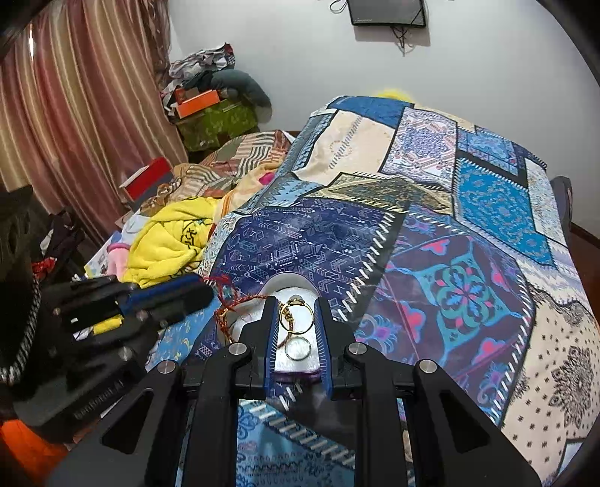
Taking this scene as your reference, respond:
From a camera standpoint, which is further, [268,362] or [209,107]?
[209,107]

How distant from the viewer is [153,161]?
100.3 cm

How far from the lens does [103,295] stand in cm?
10.8

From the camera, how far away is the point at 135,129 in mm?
1245

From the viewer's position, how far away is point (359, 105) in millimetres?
554

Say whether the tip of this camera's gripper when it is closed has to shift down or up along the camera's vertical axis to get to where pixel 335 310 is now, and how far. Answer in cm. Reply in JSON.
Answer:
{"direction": "down", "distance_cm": 2.4}

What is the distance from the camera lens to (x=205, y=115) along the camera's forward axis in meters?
1.219

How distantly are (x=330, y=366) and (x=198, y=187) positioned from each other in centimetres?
81.4

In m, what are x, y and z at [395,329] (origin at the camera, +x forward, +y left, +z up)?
(0.190, -0.095, -0.075)

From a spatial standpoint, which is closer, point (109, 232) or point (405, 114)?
point (405, 114)

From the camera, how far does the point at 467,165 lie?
1.331 feet

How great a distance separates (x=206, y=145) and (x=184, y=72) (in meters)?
0.607

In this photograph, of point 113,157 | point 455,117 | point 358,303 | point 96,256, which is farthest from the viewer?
point 113,157

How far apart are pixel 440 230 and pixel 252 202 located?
1.030 feet

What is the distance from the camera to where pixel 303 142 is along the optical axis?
20.67 inches

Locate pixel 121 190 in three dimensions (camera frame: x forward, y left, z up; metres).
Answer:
(0.918, 0.868, 0.294)

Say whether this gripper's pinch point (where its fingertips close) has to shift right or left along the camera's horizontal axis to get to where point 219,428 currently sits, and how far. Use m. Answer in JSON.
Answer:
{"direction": "left", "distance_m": 0.020}

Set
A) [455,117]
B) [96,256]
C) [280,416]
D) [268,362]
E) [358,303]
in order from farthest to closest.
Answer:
[96,256] → [455,117] → [358,303] → [280,416] → [268,362]

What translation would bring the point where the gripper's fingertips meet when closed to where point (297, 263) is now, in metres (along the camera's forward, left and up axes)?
(0.123, -0.005, 0.019)

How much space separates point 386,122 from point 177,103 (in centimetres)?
140.8

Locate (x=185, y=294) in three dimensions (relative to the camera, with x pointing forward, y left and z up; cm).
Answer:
(12.0, 6.0, -2.6)

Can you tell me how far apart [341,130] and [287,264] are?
0.427 m

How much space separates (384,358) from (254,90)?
65.37 inches

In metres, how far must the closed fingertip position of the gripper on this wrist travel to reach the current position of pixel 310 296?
0.078

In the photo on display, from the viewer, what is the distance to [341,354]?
78 millimetres

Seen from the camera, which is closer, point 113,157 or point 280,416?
point 280,416

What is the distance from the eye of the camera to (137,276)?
0.402m
